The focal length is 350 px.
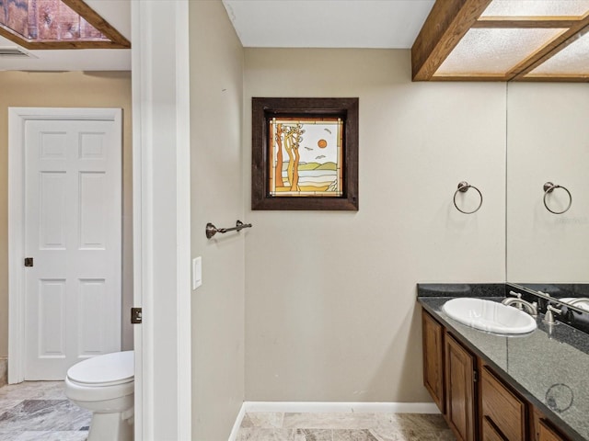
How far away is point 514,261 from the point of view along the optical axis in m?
2.34

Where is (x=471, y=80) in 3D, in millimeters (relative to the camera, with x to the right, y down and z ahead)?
(1217, -964, 2396)

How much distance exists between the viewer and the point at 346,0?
1907mm

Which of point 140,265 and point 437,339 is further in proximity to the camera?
point 437,339

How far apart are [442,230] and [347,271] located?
2.37 ft

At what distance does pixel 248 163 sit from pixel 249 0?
3.20 feet

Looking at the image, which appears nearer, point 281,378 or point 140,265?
point 140,265

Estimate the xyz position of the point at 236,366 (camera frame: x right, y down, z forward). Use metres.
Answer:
(-0.38, 0.96, 2.29)

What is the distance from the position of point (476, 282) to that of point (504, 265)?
0.23m

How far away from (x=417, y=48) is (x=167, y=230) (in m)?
2.00

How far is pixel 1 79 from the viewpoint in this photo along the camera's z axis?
2.79 m

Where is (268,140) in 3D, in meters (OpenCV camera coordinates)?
(-0.19, -0.58, 2.51)

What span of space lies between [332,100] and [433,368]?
190 cm

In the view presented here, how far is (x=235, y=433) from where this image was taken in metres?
2.17

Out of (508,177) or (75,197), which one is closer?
(508,177)

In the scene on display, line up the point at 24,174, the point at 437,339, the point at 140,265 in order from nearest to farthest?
the point at 140,265 → the point at 437,339 → the point at 24,174

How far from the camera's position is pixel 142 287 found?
50.1 inches

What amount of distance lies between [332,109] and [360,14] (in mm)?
602

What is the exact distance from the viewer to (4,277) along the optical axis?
2812 mm

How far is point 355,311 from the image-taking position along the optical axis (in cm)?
247

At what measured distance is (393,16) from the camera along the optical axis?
2055 millimetres

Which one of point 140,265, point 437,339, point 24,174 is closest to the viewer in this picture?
point 140,265

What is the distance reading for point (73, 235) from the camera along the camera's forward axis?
2.86 meters
